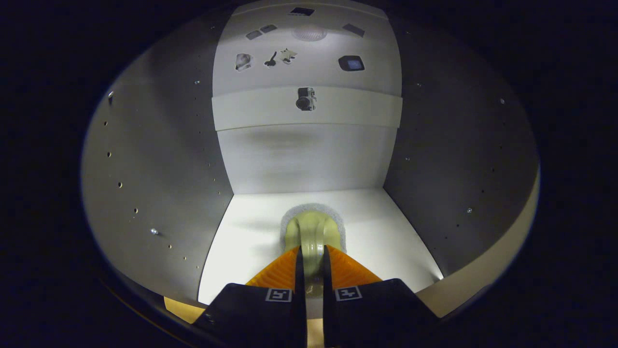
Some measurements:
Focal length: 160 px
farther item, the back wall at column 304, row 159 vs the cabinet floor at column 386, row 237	The back wall
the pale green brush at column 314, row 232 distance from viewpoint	14.7 cm
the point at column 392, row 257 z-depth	18.1 cm
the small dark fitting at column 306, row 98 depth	22.1 cm
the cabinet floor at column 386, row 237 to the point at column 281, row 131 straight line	26.0 cm
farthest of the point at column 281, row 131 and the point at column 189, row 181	The point at column 281, row 131
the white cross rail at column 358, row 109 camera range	23.4 cm
